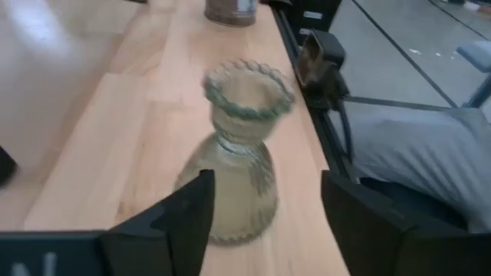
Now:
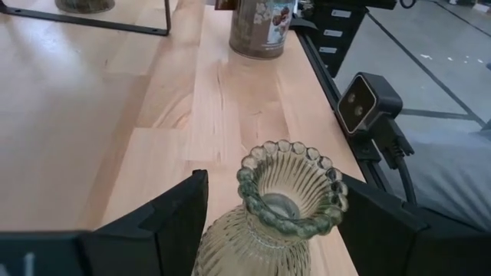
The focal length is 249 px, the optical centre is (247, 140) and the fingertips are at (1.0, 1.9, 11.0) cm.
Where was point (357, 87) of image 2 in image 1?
[309, 43]
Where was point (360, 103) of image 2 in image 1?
[311, 57]
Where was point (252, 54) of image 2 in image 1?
[224, 22]
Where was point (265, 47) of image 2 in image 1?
[236, 14]
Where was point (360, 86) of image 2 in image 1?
[312, 42]
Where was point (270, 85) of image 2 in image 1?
[238, 48]
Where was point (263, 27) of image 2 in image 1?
out of view
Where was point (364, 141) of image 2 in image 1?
[315, 93]
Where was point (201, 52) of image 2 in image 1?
[176, 18]
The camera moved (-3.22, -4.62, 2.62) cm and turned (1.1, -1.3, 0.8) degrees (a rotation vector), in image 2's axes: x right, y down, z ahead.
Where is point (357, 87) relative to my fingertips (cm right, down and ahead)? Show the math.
Match in image 1: (309, 43)
Lens distortion: small
Without the rotation = (309, 43) rotated by (-1.1, 1.3, -0.8) degrees = (313, 47)
Disparity in x = 313 − 357 = -44 px
Pixels from centre = 313 − 247 = 66 px
Depth = (focal length × move right − pixels from centre × move ahead) ÷ disparity = (249 × (-3.22) − 66 × 2.62) ÷ (-44) = (-801.78 − 172.92) ÷ (-44) = -974.7 ÷ (-44) = 22.2 cm
Right of the camera = (x − centre x) × depth ÷ focal length = (357 − 247) × 22.2 ÷ 249 = 9.8 cm
Down from the camera = (y − centre y) × depth ÷ focal length = (87 − 140) × 22.2 ÷ 249 = -4.7 cm
From the fingertips = (right, down, depth) − fingertips = (9.8, -4.7, 22.2) − (1.0, 1.9, 11.0) = (8.8, -6.6, 11.2) cm
Between the fingers? no
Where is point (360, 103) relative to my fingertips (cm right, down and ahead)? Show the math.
Match in image 1: (311, 57)
Lens distortion: small
Without the rotation = (311, 57) rotated by (-1.1, 1.3, -0.8) degrees = (316, 61)
Disparity in x = 316 − 360 = -44 px
Pixels from centre = 316 − 247 = 69 px
Depth = (focal length × move right − pixels from centre × move ahead) ÷ disparity = (249 × (-3.22) − 69 × 2.62) ÷ (-44) = (-801.78 − 180.78) ÷ (-44) = -982.56 ÷ (-44) = 22.3 cm
Right of the camera = (x − centre x) × depth ÷ focal length = (360 − 247) × 22.3 ÷ 249 = 10.1 cm
Down from the camera = (y − centre y) × depth ÷ focal length = (103 − 140) × 22.3 ÷ 249 = -3.3 cm
From the fingertips = (right, down, depth) − fingertips = (10.1, -3.3, 22.3) − (1.0, 1.9, 11.0) = (9.1, -5.2, 11.3) cm
Between the fingers? no
